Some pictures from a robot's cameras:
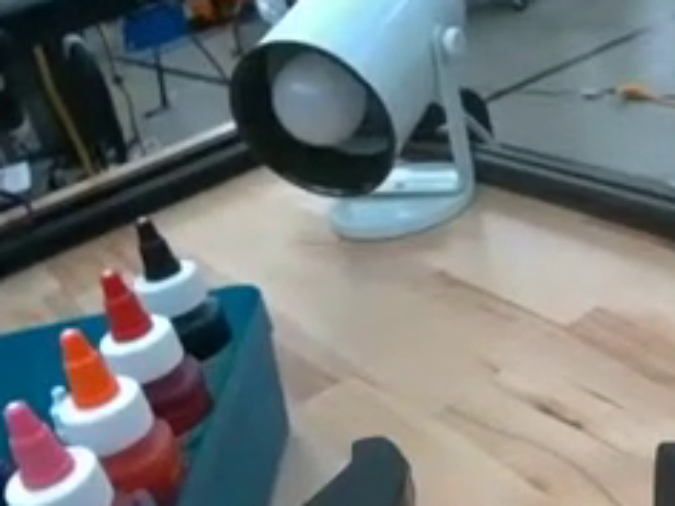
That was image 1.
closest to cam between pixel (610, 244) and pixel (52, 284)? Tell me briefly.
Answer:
Pixel (610, 244) is closest.
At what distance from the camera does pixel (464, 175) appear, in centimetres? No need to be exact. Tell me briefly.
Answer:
63 cm.
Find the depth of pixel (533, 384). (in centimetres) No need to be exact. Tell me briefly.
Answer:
It's about 42 cm away.
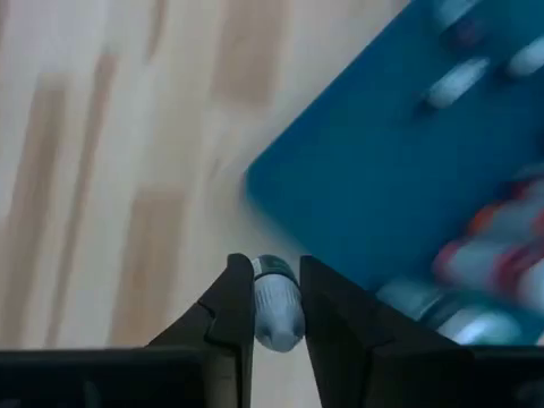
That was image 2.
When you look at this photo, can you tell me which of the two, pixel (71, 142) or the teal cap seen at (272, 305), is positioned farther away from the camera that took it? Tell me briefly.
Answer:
Pixel (71, 142) is the farther one.
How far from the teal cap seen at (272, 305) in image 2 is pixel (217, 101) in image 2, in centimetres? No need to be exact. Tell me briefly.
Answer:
Close to 21 cm.
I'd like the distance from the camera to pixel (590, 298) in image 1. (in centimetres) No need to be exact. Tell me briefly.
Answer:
It's about 48 cm away.
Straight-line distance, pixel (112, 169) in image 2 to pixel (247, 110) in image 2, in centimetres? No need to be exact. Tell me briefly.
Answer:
11 cm
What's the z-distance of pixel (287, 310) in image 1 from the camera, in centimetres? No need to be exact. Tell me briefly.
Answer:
About 57 cm.
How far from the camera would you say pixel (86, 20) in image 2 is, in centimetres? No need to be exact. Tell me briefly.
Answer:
That's 27 cm.
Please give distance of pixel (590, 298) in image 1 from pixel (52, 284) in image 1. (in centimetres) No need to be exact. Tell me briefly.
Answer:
42 cm
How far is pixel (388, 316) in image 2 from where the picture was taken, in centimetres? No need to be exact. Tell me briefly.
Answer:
Around 7 cm.
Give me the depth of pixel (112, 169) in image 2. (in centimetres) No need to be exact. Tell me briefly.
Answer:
About 26 cm from the camera.
